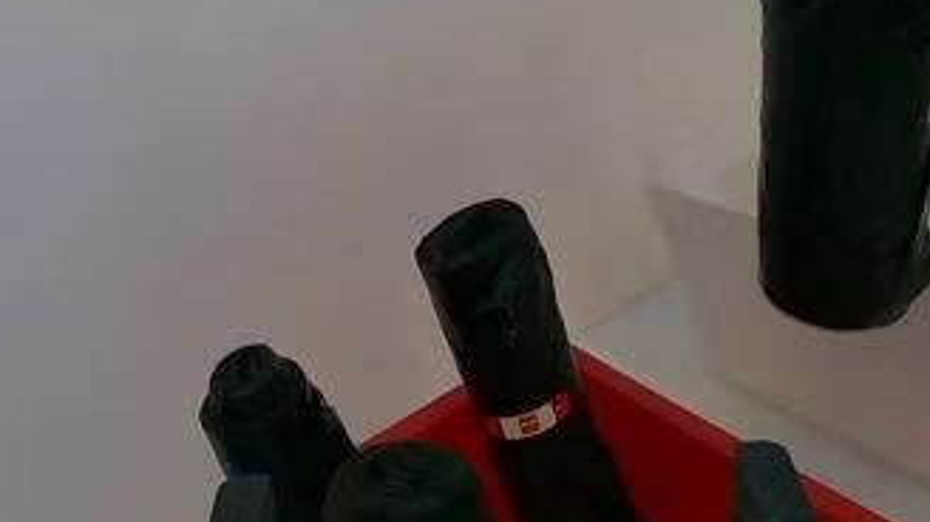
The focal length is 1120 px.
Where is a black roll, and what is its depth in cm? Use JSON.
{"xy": [483, 259], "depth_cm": 39.2}
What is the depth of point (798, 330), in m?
0.470
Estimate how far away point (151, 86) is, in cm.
49.1
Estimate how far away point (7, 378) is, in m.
0.482
